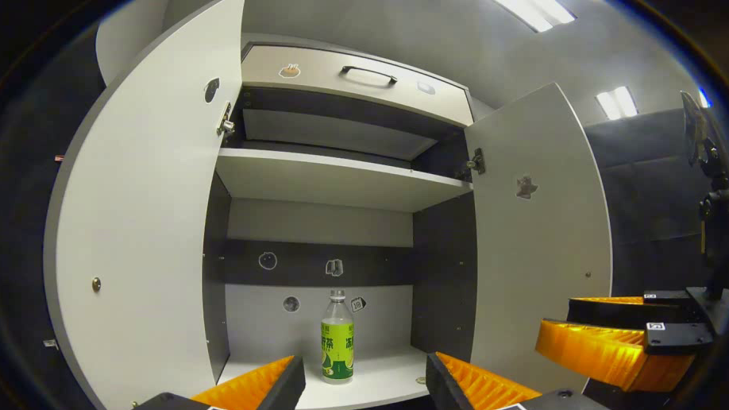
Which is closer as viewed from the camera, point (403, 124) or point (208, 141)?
point (208, 141)

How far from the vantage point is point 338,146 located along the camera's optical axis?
71.2cm

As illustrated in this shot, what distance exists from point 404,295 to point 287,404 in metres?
0.612

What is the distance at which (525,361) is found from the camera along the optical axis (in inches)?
11.04

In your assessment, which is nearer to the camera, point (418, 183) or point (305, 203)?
point (418, 183)

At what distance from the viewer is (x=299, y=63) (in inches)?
17.72

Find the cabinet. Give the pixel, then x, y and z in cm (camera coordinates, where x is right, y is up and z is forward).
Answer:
(333, 179), at (-6.0, 5.7, 48.5)

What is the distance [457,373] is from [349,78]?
1.822 ft

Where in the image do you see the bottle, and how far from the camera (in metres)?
[338, 338], 0.397 metres

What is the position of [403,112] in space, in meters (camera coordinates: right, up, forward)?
(0.082, 0.230, 0.515)

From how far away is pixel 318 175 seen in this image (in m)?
0.469

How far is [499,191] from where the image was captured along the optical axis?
1.424 feet

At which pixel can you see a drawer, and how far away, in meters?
(356,79), 0.477 meters

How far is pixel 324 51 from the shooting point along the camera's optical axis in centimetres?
48.3

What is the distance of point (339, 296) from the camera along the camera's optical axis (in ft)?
1.446

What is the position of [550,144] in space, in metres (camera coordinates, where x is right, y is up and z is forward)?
(0.303, 0.127, 0.327)

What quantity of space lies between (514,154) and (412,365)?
56.7 centimetres

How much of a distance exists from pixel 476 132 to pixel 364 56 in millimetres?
327

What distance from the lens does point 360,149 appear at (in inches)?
28.79

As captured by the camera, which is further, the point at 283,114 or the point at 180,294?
the point at 283,114
